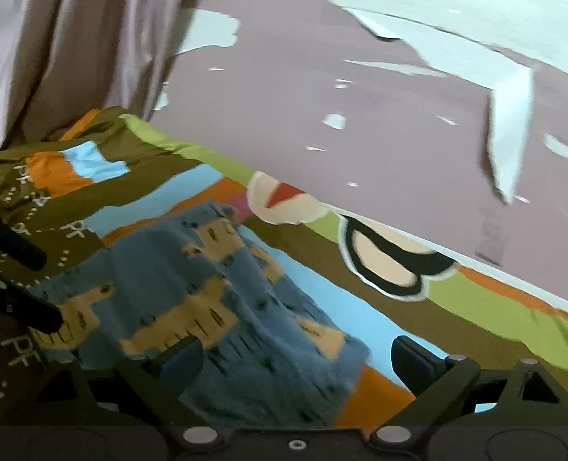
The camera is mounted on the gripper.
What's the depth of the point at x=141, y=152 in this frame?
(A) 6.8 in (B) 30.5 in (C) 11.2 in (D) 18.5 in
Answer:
(D) 18.5 in
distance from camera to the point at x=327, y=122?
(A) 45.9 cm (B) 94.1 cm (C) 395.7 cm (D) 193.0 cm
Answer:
(A) 45.9 cm
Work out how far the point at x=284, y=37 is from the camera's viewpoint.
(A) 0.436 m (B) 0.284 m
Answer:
(A) 0.436 m
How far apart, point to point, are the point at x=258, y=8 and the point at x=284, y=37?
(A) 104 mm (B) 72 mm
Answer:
(B) 72 mm
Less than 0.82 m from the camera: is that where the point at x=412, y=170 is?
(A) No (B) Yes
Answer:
(B) Yes
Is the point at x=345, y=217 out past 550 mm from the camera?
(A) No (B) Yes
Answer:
(A) No
